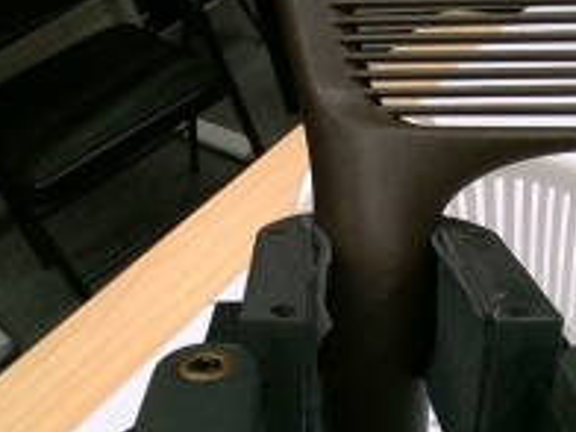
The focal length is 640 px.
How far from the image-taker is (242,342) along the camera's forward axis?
7.8cm

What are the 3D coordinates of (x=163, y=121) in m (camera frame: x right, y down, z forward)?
(-0.201, -0.151, 1.066)

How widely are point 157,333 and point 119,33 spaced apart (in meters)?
1.044

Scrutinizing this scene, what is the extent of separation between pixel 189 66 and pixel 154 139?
151 mm

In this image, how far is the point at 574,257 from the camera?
242 mm

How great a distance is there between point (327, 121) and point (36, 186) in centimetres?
96.7

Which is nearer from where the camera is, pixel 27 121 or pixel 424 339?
pixel 424 339

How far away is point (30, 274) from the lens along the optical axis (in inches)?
58.89

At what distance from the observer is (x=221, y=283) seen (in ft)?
1.315

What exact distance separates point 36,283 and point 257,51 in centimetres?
102.3

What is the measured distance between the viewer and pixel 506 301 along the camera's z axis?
0.257 ft

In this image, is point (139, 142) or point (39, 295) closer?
point (139, 142)

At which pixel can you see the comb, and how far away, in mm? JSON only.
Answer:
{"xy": [398, 139], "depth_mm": 96}

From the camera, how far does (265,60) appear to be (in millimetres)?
2009

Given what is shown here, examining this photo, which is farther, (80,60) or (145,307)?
(80,60)

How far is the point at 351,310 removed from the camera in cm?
9.8

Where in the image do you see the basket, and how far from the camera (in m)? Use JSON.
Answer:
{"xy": [571, 233], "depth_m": 0.242}

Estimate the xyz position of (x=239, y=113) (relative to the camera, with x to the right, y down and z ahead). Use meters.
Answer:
(-0.088, -0.188, 1.208)

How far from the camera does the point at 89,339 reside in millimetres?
393
